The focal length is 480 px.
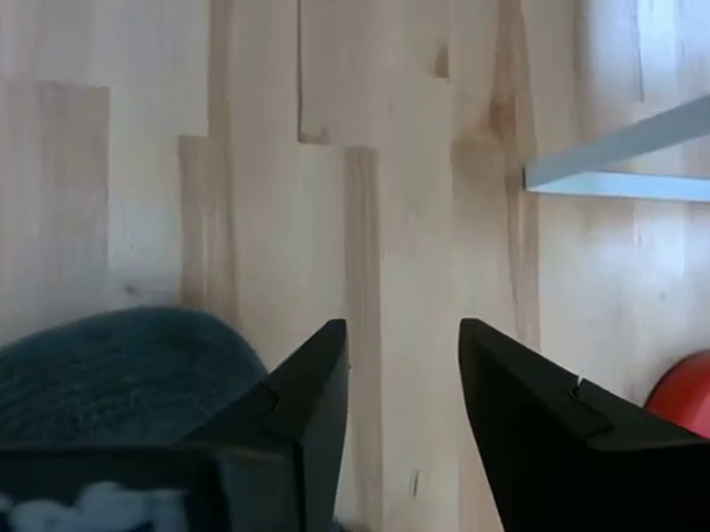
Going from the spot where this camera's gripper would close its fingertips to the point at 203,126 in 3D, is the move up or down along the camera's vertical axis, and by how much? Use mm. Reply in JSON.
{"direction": "up", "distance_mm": 85}

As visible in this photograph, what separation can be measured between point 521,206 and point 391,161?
0.277 feet

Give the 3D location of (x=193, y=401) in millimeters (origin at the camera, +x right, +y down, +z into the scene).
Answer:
(-64, 54, 192)

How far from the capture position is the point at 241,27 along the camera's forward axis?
0.786 ft

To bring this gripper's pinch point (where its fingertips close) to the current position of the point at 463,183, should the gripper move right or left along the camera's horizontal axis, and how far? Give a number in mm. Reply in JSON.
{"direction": "right", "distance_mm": 48}

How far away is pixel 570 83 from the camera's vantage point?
29.5 centimetres

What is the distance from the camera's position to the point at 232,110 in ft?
0.777

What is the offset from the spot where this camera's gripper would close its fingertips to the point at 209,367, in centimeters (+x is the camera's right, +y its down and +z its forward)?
(-7.4, 2.5, 9.3)

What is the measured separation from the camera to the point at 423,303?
261 mm

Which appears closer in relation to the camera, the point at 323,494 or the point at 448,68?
the point at 323,494

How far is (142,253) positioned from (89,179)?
1.57 inches

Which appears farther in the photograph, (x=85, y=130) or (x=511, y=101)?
(x=511, y=101)

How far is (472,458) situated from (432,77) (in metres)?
0.215

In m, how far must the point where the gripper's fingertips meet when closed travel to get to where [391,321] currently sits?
0.147

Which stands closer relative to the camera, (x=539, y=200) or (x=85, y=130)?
(x=85, y=130)

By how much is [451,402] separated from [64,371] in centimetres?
18.5

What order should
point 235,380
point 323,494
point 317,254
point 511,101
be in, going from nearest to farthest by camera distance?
point 323,494 < point 235,380 < point 317,254 < point 511,101

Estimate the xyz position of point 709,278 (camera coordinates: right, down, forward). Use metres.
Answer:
(0.244, 0.009, 0.321)

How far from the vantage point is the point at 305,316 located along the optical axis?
24.3 centimetres

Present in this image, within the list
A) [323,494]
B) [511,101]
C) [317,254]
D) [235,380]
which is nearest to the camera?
[323,494]

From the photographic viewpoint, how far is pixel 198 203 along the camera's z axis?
0.231 meters

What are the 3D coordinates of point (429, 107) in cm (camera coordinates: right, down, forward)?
(4.2, -8.9, 26.7)

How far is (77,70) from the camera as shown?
21.8 cm

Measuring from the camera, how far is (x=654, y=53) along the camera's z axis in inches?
12.44

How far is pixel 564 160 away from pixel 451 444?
6.44 inches

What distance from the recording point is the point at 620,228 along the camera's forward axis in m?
0.301
